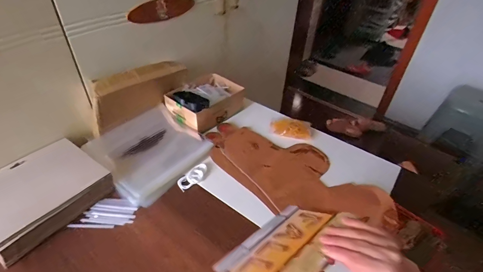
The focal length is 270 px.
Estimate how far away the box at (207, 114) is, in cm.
72.8
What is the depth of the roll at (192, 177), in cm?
57.1
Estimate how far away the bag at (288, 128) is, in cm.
70.2
